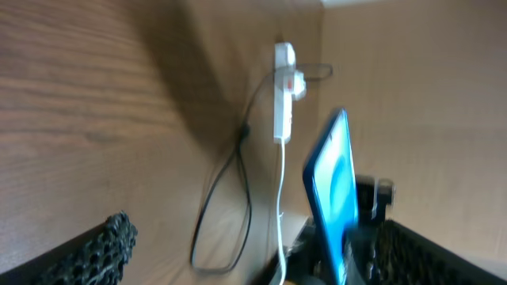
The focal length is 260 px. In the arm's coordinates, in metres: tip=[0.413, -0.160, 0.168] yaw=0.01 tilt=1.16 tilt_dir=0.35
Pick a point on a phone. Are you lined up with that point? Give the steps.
Phone: at (328, 172)
Going straight down, the gripper lands at: (10, 175)
Gap right in the picture: about 0.090 m
Gap up in the picture: about 0.003 m
Picture right, in the arm's axes = (cos(yaw), sin(yaw)) = (cos(0.01), sin(0.01)) = (1.000, 0.010)
Picture up, in the arm's axes = (-sin(yaw), cos(yaw)) = (-0.010, 1.000)
Move = gap right * picture right + gap up * picture up = 0.090 * (1.000, 0.010) + 0.003 * (-0.010, 1.000) = (0.090, 0.004) m
Goal = tip + move = (0.413, -0.160) + (0.090, 0.004) = (0.503, -0.156) m
Length of the move = sqrt(0.090^2 + 0.004^2) = 0.090 m
Lined up (within 0.02 m)? 0.090 >= 0.02, so no
